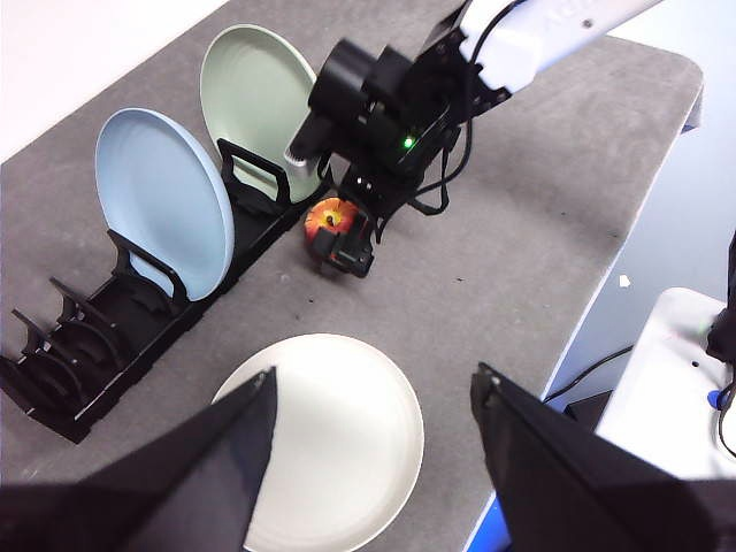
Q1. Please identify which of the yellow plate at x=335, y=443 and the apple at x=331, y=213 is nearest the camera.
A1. The yellow plate

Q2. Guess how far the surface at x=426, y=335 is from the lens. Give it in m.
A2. 0.543 m

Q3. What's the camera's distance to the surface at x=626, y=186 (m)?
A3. 0.636 m

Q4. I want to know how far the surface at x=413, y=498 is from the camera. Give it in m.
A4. 0.454 m

